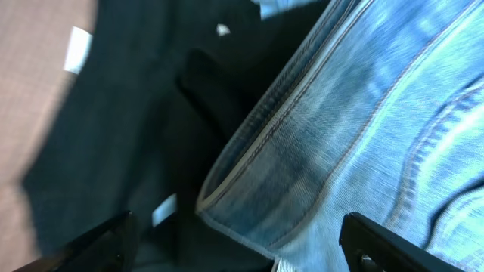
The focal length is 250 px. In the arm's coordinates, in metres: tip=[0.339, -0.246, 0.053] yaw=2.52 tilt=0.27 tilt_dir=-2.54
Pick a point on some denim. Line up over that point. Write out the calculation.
Denim: pixel (357, 140)
Spot straight below the gripper: (233, 188)
Gap right in the image ≈ 0.065 m
Gap up in the image ≈ 0.027 m
Image right, in the arm's axes = (cos(yaw), sin(yaw)) = (cos(2.52), sin(2.52)) = (-0.813, 0.582)
Image up, in the arm's axes = (-sin(yaw), cos(yaw)) = (-0.582, -0.813)
Move = gap right × image right + gap up × image up = 0.065 × (-0.813, 0.582) + 0.027 × (-0.582, -0.813) = (-0.069, 0.016) m
New position = tip + move = (0.339, -0.246) + (-0.069, 0.016) = (0.270, -0.230) m
Distance to move = √((-0.069)² + 0.016²) = 0.071 m
Already lined up (within 0.02 m)? 0.071 ≥ 0.02, so no
